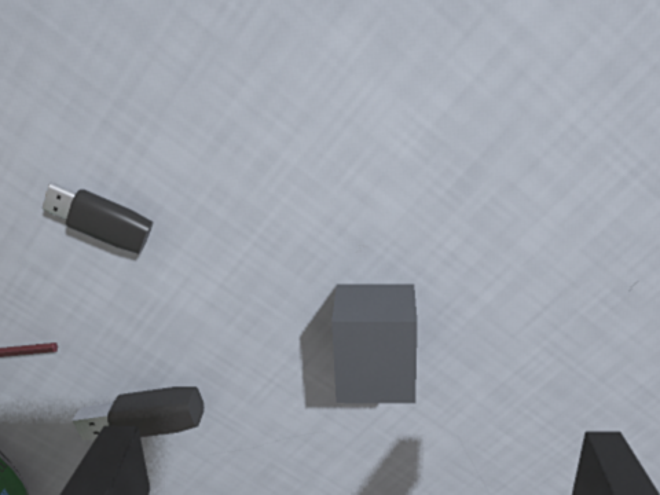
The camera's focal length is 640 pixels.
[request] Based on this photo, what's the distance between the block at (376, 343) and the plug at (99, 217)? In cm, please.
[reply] 7.6 centimetres
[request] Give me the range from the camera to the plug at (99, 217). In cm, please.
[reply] 16.2 centimetres
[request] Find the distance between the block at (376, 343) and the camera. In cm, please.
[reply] 16.0 centimetres
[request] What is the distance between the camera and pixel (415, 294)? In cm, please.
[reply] 17.3 centimetres
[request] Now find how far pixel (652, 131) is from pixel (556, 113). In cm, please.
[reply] 2.3 centimetres
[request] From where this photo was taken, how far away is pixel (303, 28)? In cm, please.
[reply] 14.4 centimetres
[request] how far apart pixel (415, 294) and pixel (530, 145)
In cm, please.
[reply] 5.0 centimetres
